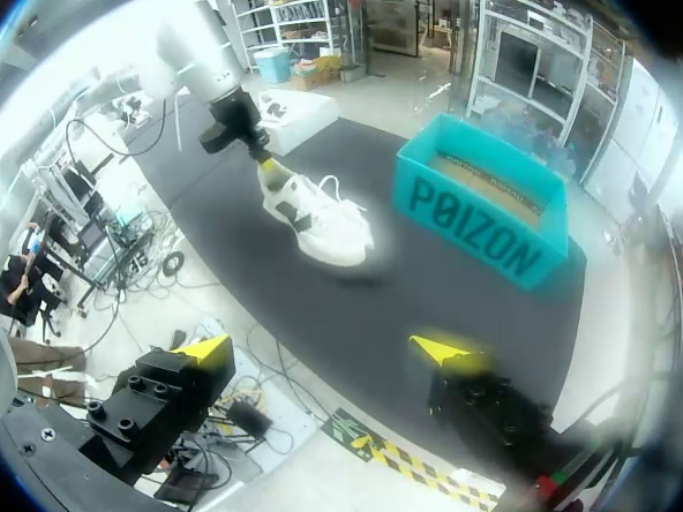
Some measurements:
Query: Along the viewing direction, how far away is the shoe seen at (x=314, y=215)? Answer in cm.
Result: 43.2 cm
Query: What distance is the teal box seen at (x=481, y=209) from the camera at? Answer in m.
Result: 0.400 m
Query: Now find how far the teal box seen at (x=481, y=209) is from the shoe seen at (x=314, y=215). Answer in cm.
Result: 31.7 cm
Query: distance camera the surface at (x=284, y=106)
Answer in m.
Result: 0.786 m
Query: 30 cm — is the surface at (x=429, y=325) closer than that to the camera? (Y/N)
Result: N
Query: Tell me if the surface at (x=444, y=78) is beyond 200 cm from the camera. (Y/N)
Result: Y
